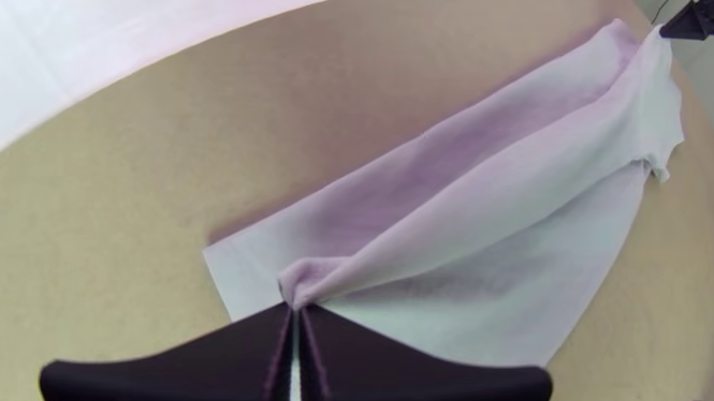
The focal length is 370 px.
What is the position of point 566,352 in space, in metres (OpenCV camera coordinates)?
(0.181, 0.123, 0.257)

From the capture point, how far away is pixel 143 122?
23.6cm

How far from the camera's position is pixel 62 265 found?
19.1cm

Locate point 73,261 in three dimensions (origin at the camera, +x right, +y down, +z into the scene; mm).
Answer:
(-188, 41, 194)

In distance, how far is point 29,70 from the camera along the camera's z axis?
0.616 ft

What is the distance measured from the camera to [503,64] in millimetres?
337

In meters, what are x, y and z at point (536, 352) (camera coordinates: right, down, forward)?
(0.144, 0.114, 0.247)

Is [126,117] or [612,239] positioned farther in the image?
[612,239]

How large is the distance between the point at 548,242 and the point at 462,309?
0.103m

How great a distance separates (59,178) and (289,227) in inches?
6.99

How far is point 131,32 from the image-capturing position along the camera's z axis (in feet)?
0.771

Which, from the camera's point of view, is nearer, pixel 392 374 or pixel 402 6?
pixel 392 374

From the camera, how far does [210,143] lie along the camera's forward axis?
0.243 m

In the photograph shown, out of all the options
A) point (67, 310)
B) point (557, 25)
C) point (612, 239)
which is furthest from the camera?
point (557, 25)

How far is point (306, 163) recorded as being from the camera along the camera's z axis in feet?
0.834

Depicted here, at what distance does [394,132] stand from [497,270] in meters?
0.128

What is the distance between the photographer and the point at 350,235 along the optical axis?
24.0 centimetres

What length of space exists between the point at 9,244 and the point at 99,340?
108 millimetres

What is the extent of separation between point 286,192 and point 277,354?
189 mm

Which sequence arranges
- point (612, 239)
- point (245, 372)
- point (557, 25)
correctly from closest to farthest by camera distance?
point (245, 372) → point (612, 239) → point (557, 25)

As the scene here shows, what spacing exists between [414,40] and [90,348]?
1.181 feet

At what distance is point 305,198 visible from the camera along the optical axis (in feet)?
0.788

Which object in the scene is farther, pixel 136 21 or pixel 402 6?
pixel 402 6
